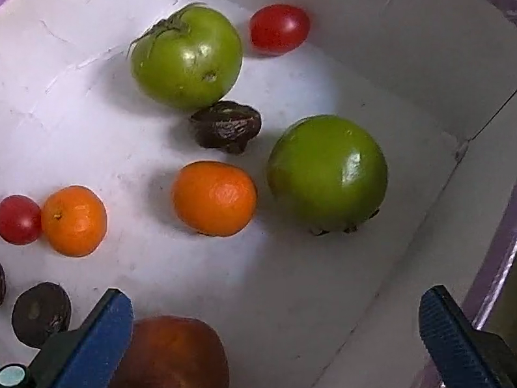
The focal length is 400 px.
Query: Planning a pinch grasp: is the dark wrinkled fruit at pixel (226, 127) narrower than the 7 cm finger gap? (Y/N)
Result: Y
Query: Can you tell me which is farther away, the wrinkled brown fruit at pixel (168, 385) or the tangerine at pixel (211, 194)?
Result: the tangerine
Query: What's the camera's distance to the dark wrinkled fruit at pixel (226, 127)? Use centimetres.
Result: 23.6 cm
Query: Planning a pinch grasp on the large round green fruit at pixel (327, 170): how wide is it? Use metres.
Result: 0.065 m
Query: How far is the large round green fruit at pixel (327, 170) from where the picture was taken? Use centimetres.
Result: 20.1 cm
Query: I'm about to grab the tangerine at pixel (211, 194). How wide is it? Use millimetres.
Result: 47 mm
